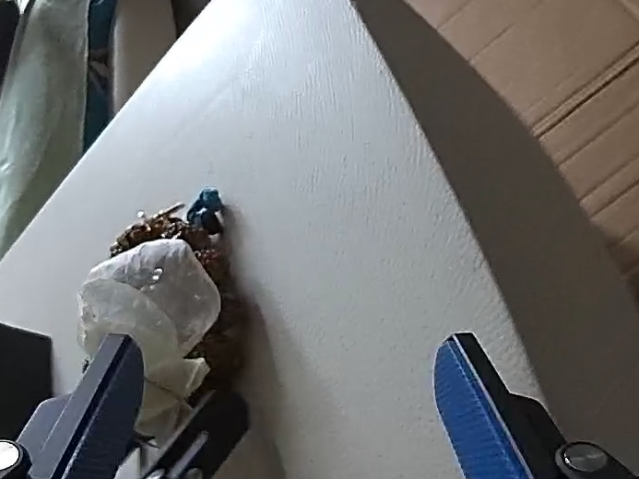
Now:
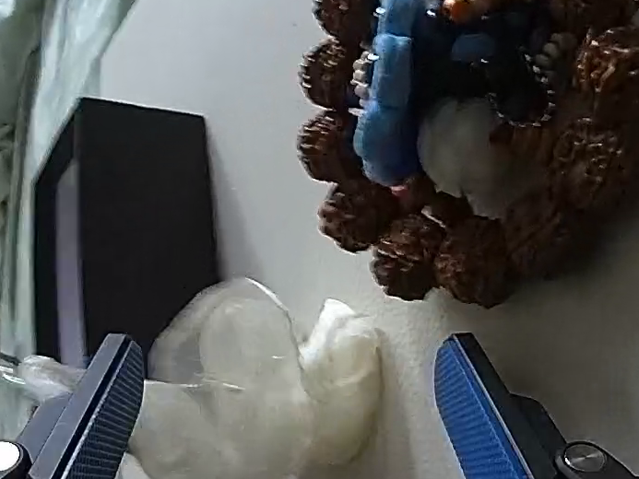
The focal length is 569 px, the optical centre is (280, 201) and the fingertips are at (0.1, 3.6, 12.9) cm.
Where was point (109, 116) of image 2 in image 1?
out of view
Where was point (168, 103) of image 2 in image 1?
[31, 325]
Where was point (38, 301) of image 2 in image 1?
out of view
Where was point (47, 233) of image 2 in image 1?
out of view
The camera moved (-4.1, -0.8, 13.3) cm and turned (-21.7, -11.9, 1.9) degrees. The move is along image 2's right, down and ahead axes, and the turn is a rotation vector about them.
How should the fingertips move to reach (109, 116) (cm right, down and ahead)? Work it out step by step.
In image 1: out of view, so can't triangulate
Estimated depth: about 21.9 cm
Right of the camera: about -6.8 cm
Down from the camera: about -3.4 cm
From the fingertips = (right, down, depth) - fingertips = (-6.8, -3.4, 21.9) - (0.1, 3.6, 12.9) = (-6.9, -7.0, 9.0) cm
Would closing now pinch that exact spot? no
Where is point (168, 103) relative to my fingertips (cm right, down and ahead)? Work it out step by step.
In image 1: (31, 325)
Lens distortion: too large to triangulate
Estimated depth: about 28.1 cm
Right of the camera: about -5.7 cm
Down from the camera: about -5.0 cm
From the fingertips = (right, down, depth) - fingertips = (-5.7, -5.0, 28.1) - (0.1, 3.6, 12.9) = (-5.8, -8.6, 15.2) cm
Would closing now pinch that exact spot? no
